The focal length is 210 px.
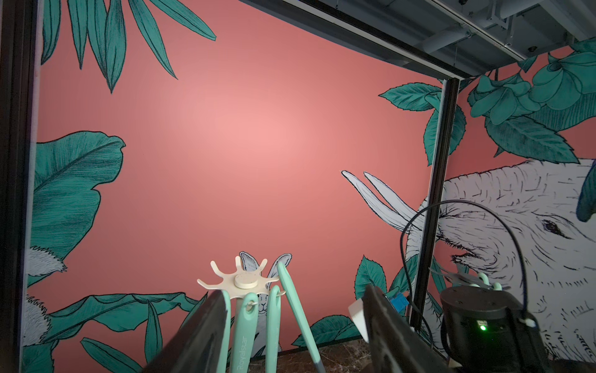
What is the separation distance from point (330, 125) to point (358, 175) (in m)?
0.198

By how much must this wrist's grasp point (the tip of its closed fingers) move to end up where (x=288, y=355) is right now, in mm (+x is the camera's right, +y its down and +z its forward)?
(-14, 446, 538)

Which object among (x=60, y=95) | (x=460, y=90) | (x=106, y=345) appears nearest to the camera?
(x=60, y=95)

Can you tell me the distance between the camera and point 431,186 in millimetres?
862

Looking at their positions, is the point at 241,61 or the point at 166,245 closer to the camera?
the point at 166,245

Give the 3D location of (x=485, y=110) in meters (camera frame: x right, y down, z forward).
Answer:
(0.678, -0.232, 0.731)

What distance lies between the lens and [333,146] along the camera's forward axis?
70.4cm

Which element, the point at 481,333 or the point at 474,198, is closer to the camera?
the point at 481,333

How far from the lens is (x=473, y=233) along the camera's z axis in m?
0.735

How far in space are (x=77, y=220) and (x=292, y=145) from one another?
0.541 meters

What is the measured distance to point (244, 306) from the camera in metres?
0.206

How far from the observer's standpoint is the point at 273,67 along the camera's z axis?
606 mm

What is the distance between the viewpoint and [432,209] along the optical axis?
853 millimetres

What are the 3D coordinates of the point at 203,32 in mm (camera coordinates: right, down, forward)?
(-227, -354, 530)

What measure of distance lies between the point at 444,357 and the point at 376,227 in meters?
0.493

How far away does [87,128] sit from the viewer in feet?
1.494

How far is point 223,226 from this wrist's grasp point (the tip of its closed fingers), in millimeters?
530

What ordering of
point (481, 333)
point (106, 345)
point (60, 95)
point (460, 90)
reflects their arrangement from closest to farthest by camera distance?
point (481, 333) → point (60, 95) → point (106, 345) → point (460, 90)

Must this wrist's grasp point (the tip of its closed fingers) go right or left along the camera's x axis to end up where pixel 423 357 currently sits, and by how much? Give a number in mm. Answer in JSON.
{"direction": "right", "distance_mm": 37}

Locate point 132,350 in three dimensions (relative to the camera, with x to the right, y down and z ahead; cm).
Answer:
(-39.9, 39.5, 51.9)

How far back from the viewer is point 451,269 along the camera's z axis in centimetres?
78.8

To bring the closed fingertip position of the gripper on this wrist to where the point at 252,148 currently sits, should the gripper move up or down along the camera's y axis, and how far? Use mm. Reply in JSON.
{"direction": "up", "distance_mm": 138}

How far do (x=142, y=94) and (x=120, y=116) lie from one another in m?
0.067

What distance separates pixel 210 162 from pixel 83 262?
0.347 m

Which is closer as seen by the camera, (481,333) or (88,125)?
(481,333)

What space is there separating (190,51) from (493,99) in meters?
0.965

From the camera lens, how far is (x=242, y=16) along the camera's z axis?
56.4 centimetres
